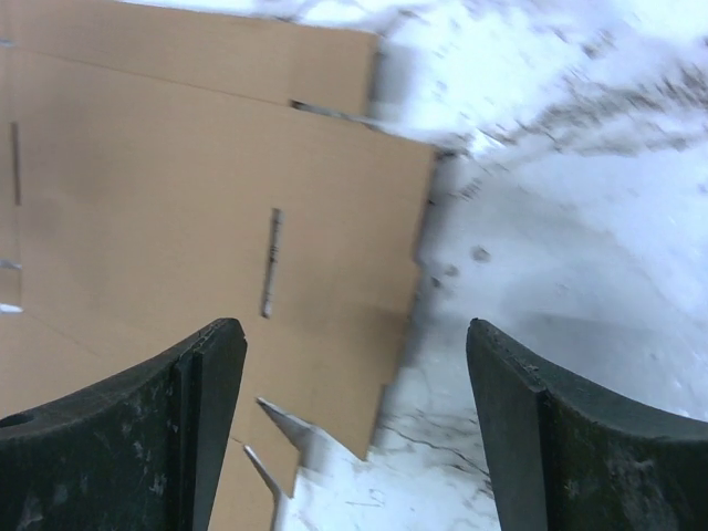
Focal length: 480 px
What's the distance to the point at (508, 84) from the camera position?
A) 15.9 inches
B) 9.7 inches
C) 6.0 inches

C

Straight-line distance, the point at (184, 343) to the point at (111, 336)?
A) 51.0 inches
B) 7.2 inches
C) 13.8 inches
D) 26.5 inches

B

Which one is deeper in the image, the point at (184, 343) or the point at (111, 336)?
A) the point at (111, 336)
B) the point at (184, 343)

A

